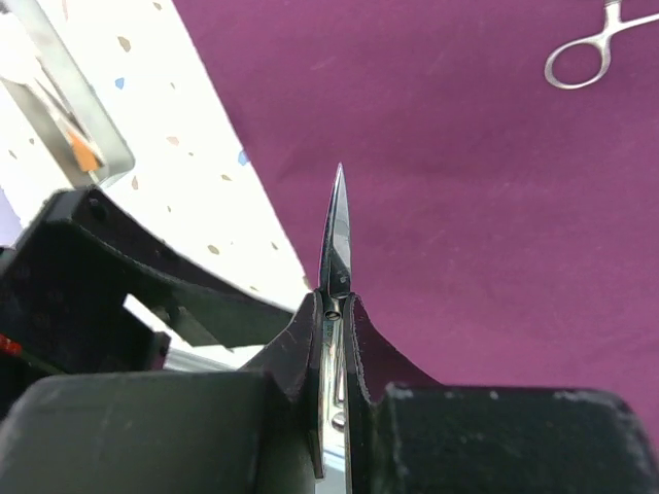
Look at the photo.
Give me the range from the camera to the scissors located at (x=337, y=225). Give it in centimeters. 12.3 centimeters
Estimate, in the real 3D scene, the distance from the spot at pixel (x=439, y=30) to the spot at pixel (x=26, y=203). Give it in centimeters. 60.0 centimeters
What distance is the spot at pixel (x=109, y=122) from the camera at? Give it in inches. 15.7 inches
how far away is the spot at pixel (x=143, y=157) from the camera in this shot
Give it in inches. 16.0 inches
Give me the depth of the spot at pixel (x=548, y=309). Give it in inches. 11.1 inches
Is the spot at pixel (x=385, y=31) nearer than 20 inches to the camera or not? yes
